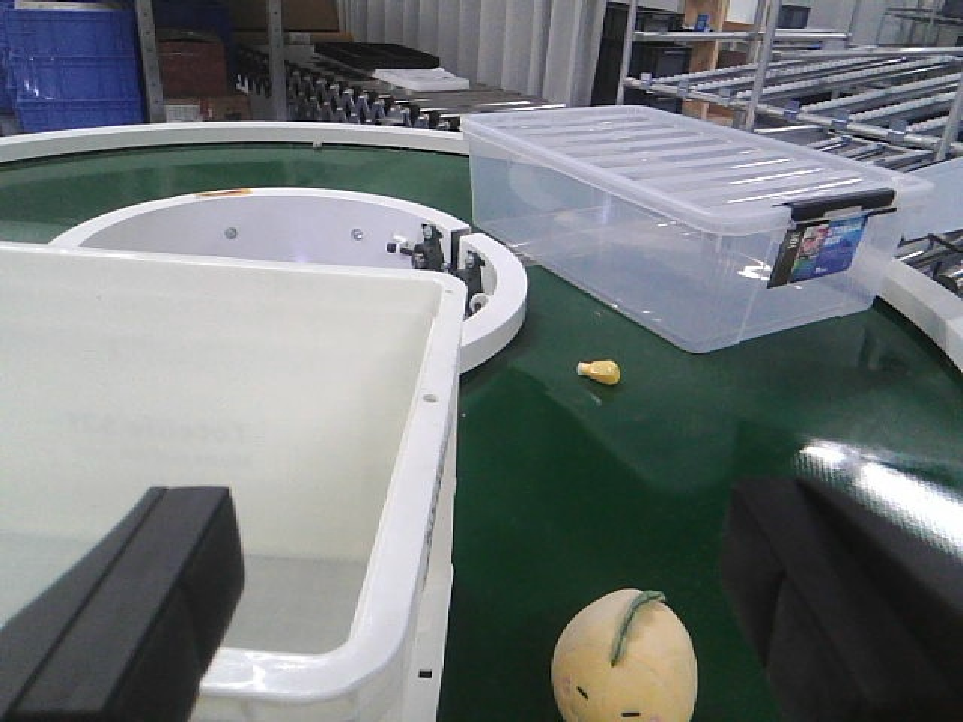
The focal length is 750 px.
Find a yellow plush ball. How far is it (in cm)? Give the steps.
Location: (626, 659)
Opposite edges: (552, 655), (695, 655)
Span in pixels = 695 - 552 = 143 px
Physical span ≈ 7.6 cm
Depth = focal length × physical span / span in pixels = 750 × 7.6 / 143 = 39.9 cm
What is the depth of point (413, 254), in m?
1.123
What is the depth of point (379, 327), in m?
0.458
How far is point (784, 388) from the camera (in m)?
0.790
